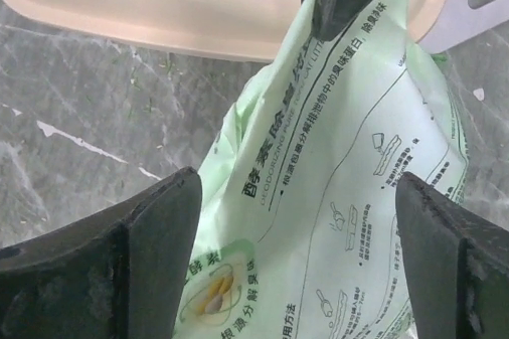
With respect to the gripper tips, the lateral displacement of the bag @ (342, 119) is 1.9 cm to the right.
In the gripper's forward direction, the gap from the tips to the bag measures 5.8 cm.
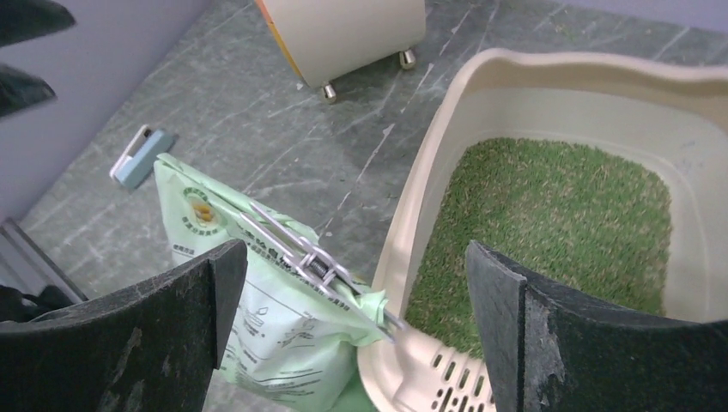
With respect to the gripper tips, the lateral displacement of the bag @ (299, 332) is 4.8 cm to the left.
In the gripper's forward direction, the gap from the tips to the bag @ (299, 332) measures 2.4 cm.
